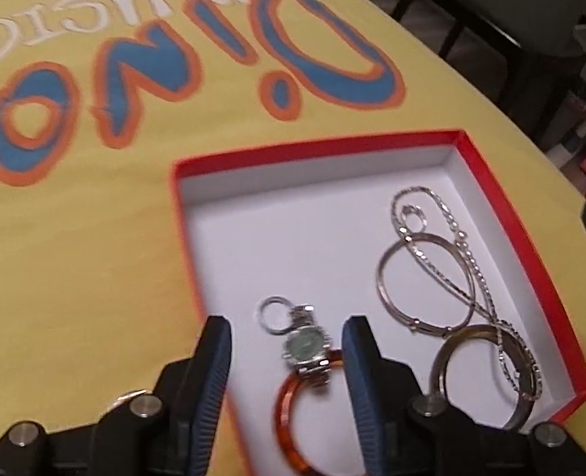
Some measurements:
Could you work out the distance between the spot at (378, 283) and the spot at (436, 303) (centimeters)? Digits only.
4.1
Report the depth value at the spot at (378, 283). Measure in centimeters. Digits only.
24.2
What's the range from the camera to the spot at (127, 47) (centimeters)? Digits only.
29.3
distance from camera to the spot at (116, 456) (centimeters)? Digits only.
6.2
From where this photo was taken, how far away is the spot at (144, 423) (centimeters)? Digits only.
7.1
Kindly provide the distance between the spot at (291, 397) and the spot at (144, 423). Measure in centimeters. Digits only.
13.4
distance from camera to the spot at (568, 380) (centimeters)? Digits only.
21.2
